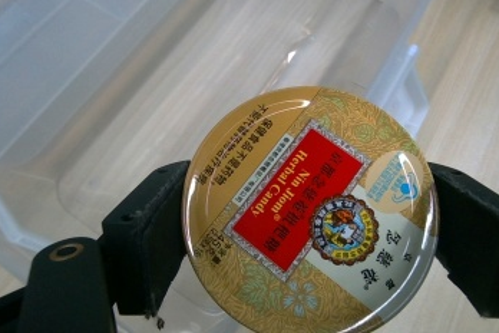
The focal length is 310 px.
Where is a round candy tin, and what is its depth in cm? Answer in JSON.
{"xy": [311, 210], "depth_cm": 7.8}
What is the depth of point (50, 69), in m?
0.28
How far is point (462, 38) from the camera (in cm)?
28.5
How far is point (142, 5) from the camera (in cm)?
29.8
